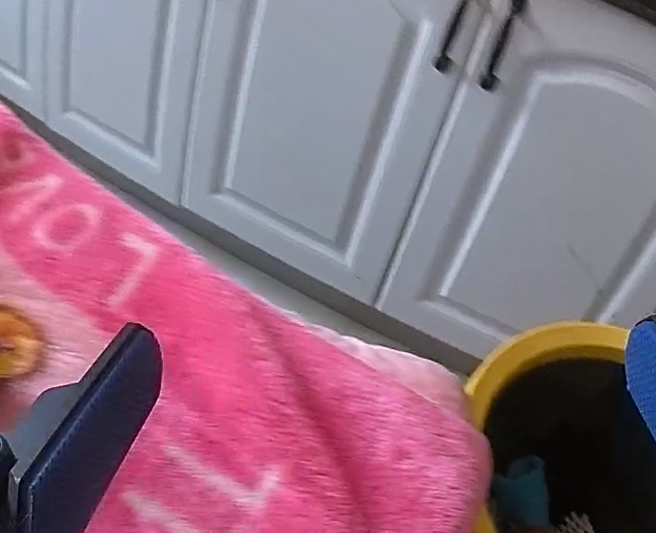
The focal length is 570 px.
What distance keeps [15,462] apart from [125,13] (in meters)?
0.950

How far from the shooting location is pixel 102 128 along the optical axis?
3.408ft

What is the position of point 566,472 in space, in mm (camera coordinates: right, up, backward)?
(220, -205, -491)

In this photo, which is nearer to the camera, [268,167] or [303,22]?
[303,22]

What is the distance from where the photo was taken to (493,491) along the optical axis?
493 millimetres

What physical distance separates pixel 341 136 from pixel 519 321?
393mm

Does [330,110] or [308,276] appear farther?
[308,276]

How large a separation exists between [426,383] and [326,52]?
22.41 inches

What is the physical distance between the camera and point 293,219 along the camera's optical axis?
938 millimetres

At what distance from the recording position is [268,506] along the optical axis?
219 millimetres

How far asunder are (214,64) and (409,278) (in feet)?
1.484

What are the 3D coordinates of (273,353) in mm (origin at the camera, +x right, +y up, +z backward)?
(-26, -41, -266)

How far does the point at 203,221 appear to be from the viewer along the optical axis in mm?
1047

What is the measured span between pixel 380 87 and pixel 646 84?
0.347m

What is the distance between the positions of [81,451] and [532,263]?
2.531ft

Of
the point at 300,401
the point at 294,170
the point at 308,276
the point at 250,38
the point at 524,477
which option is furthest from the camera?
the point at 308,276

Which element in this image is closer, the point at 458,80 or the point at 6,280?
the point at 6,280

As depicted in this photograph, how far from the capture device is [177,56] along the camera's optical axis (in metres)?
0.858

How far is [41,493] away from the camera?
7.2 cm

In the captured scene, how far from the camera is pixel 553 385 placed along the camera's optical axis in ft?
1.411

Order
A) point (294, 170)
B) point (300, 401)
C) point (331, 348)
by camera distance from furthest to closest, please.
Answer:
point (294, 170)
point (331, 348)
point (300, 401)

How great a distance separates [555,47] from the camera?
1.966ft

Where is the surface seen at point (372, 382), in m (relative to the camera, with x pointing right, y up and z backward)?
(0.021, -0.057, -0.277)
